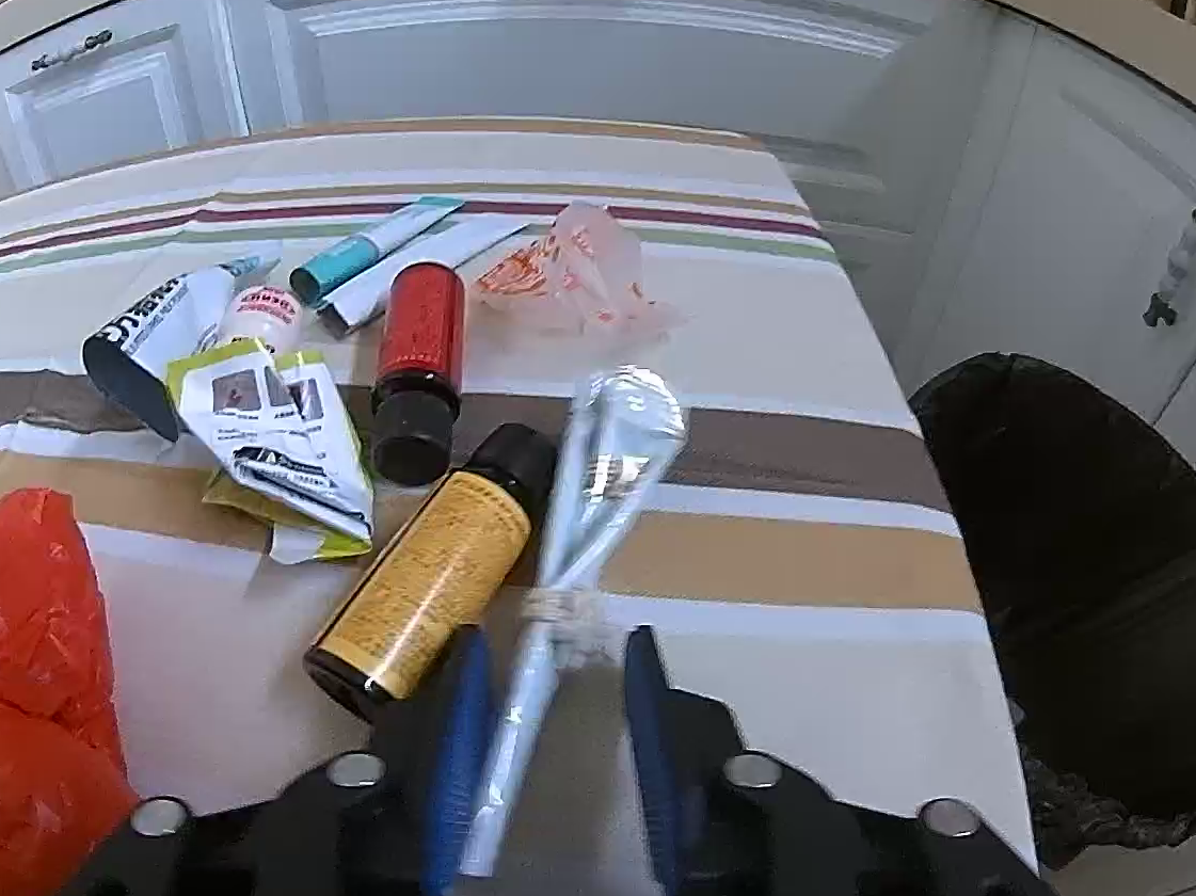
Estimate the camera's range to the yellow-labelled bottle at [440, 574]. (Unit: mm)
That's 120 mm.
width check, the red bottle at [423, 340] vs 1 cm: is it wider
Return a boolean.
True
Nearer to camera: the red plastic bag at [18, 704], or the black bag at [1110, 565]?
The red plastic bag, I think.
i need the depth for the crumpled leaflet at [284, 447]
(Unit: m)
Its depth is about 0.14 m.
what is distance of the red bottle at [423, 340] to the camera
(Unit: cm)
17 cm.
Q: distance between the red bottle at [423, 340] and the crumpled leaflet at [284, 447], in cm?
Best guess: 5 cm.
